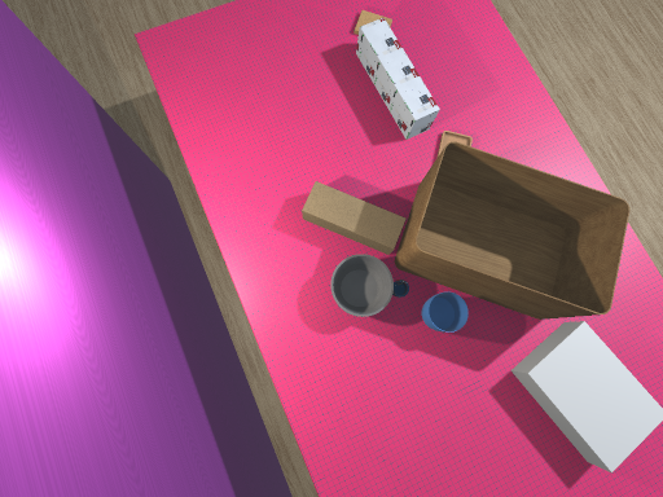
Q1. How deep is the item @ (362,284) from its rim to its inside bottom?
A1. 6 cm.

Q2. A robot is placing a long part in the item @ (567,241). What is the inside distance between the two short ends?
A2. 34 cm.

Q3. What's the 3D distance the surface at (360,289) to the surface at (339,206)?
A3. 18 cm.

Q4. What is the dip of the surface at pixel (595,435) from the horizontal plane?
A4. 0 degrees.

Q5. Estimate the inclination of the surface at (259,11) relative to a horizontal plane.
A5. 0 degrees.

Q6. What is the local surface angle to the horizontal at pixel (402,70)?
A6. 0 degrees.

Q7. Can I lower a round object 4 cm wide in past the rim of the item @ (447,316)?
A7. Yes.

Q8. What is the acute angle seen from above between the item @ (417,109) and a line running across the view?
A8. 63 degrees.

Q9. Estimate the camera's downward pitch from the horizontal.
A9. 77 degrees.

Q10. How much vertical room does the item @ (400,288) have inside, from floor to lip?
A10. 2 cm.

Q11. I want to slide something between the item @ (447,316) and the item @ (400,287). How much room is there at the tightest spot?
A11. 4 cm.

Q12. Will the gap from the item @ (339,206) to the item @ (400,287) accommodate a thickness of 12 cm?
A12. No.

